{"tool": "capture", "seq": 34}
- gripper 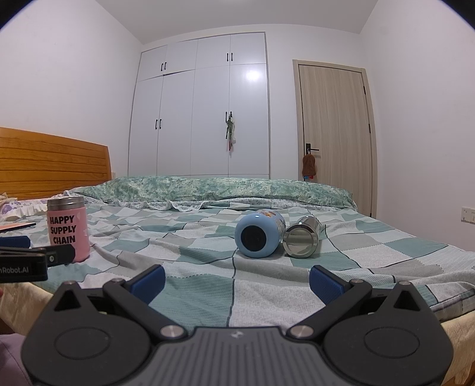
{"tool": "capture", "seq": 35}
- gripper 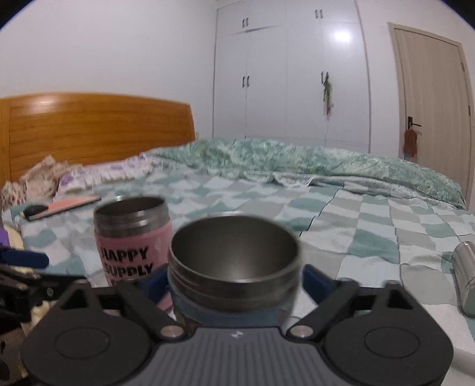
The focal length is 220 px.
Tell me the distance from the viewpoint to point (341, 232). around 0.42 metres
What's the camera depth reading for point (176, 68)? around 1.78 metres
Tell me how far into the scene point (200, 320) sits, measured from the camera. around 0.10 metres
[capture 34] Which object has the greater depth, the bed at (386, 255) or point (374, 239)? point (374, 239)
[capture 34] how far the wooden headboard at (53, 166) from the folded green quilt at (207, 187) around 1.32 metres
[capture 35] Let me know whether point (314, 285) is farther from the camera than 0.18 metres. nope
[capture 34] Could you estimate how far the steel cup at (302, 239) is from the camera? around 0.37 metres
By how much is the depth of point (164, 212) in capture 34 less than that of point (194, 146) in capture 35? 0.34 metres
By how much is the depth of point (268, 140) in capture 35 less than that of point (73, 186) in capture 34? 0.21 metres
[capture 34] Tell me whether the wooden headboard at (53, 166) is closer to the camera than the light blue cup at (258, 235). nope
